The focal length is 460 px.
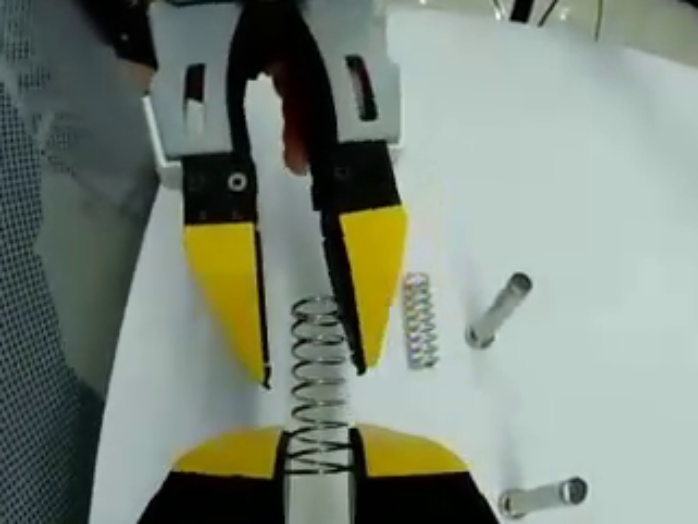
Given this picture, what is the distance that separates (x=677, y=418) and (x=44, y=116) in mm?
434

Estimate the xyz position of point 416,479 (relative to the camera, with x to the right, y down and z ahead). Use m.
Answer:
(0.015, 0.045, 0.088)

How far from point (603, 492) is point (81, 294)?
32.5 centimetres

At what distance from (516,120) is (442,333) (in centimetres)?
21.8

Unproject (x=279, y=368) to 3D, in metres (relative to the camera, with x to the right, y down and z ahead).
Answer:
(-0.035, 0.055, 0.230)

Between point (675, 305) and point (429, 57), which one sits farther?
point (429, 57)

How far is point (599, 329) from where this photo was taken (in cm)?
25.6

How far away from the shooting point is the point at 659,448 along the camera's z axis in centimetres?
21.3

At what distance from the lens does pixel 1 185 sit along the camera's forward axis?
0.627ft

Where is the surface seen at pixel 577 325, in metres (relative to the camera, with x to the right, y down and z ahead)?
(0.141, 0.040, 0.258)

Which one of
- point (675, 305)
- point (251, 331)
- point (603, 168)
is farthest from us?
point (603, 168)

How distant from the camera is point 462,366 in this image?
0.238 meters

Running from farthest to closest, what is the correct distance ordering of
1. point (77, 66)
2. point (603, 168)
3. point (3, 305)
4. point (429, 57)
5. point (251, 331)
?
point (429, 57)
point (603, 168)
point (77, 66)
point (3, 305)
point (251, 331)

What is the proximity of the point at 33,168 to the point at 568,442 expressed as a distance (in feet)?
1.104

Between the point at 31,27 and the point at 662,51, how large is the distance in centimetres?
329.5

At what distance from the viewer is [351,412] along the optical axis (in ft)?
0.720

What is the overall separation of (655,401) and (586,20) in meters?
2.852

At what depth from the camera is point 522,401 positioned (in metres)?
0.228

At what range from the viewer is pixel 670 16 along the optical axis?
2799 millimetres

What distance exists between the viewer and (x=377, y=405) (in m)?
0.223

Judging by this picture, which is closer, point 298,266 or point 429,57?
point 298,266

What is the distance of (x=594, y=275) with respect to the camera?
11.03 inches
